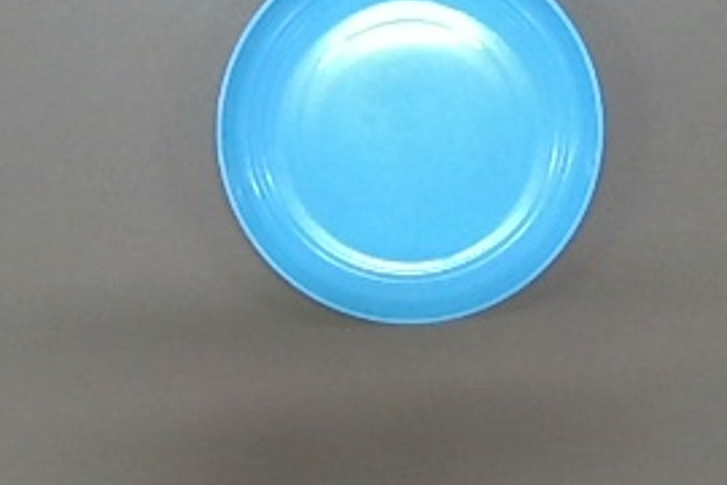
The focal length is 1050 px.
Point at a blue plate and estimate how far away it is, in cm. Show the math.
Location: (407, 130)
Opposite edges: (219, 130), (601, 130)
Apparent span = 601 − 219 = 382 px
Physical span ≈ 19.6 cm
Depth = focal length × physical span / apparent span = 1050 × 19.6 / 382 = 53.9 cm
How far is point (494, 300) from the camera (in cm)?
54.7
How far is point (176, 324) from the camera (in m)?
0.572
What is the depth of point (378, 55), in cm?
54.4
